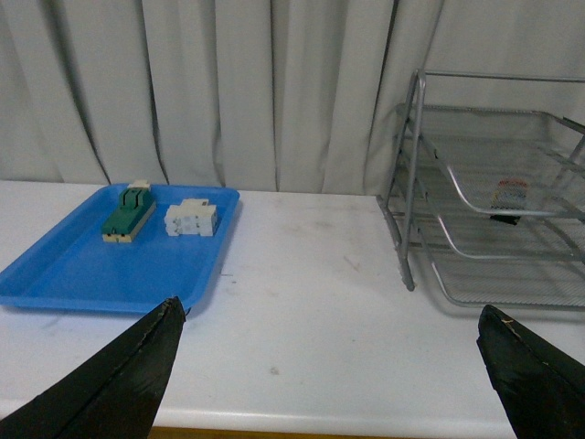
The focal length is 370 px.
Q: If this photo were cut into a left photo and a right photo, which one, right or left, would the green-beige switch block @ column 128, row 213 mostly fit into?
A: left
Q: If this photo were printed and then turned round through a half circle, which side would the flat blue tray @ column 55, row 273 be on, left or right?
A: right
